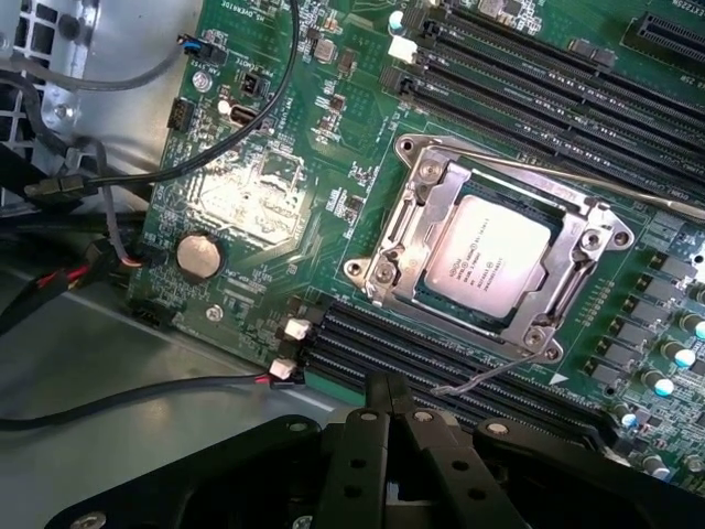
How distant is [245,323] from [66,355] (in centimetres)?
7.2

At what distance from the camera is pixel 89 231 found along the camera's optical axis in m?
0.204

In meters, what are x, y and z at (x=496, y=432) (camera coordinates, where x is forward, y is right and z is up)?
(0.102, 0.034, -0.039)

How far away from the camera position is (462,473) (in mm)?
82

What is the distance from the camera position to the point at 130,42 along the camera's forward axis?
19.0 centimetres

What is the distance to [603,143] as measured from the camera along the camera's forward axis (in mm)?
162

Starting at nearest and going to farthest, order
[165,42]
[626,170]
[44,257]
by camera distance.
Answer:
[626,170] < [165,42] < [44,257]

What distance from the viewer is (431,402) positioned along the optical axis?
0.198 meters

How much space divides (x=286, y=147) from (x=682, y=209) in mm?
158

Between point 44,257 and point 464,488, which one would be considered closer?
point 464,488

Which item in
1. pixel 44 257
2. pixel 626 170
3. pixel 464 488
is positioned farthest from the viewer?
pixel 44 257

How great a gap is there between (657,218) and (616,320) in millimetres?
44

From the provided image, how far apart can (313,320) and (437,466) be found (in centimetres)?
10.0

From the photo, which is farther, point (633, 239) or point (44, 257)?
point (44, 257)

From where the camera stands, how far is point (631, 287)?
17.8cm

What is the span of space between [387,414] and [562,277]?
0.337ft

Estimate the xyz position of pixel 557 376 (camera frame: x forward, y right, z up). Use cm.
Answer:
(19.2, 9.2, -4.8)

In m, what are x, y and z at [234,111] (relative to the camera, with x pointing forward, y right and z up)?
(0.167, -0.046, 0.061)

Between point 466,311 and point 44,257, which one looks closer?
point 466,311

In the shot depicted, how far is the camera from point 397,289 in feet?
0.600

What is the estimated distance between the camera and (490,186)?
171 mm

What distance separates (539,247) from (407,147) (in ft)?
0.218

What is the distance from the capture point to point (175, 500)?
0.075 meters
